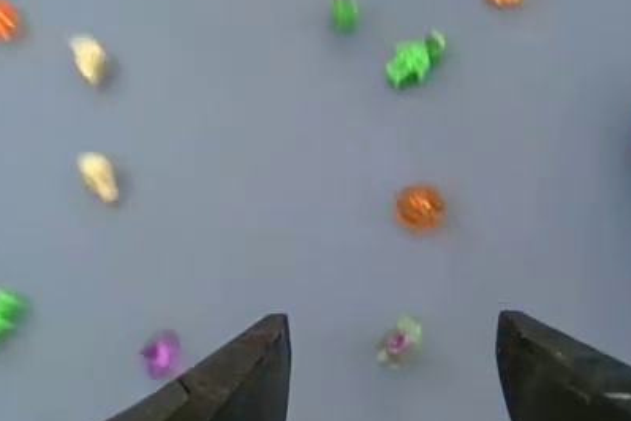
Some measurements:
### What's the lateral misalignment of the purple trinket seen at <162, 355> relative to the jaws in inches?
Left by 4 inches

### vertical offset of the purple trinket seen at <162, 355> from the tool axis in the end effector's frame in inches?
Down by 3 inches

### How deep is the purple trinket seen at <162, 355> relative to the fingertips, in the gripper's pointing direction in inches?
5 inches

